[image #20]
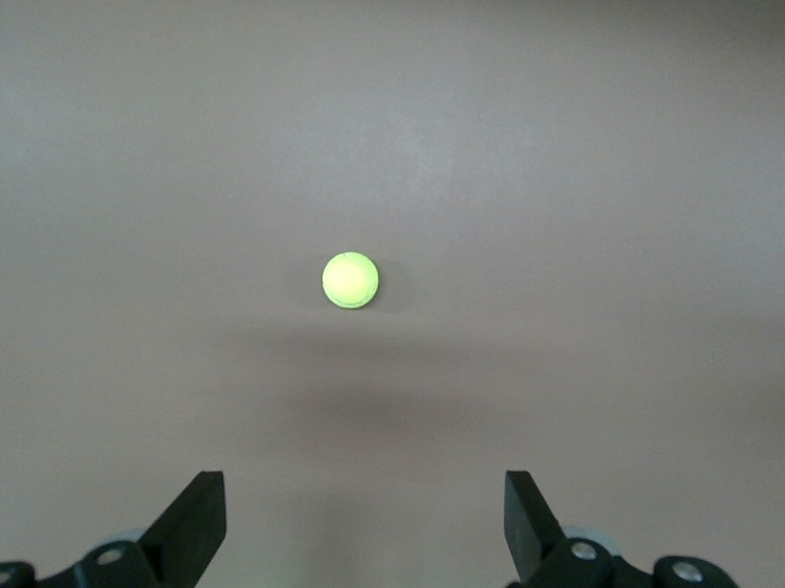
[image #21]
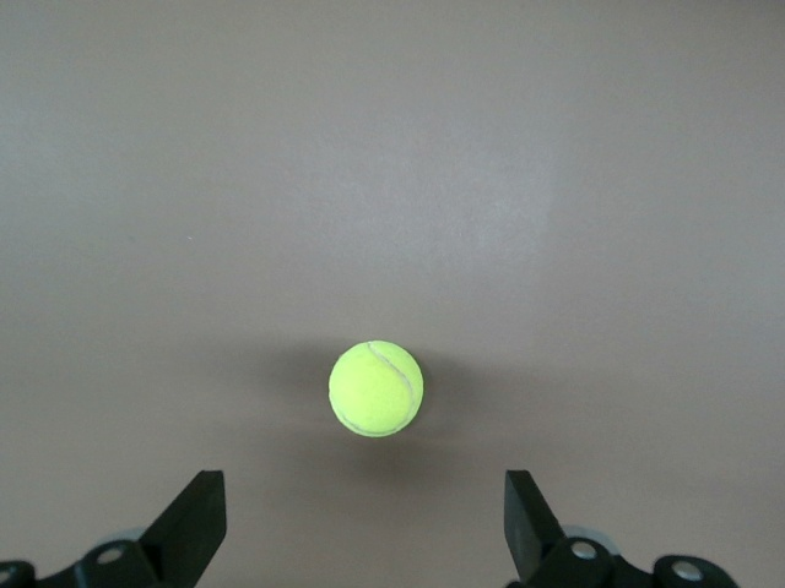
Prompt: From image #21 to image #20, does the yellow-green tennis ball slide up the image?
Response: Yes.

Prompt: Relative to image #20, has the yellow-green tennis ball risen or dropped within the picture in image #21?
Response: Dropped.

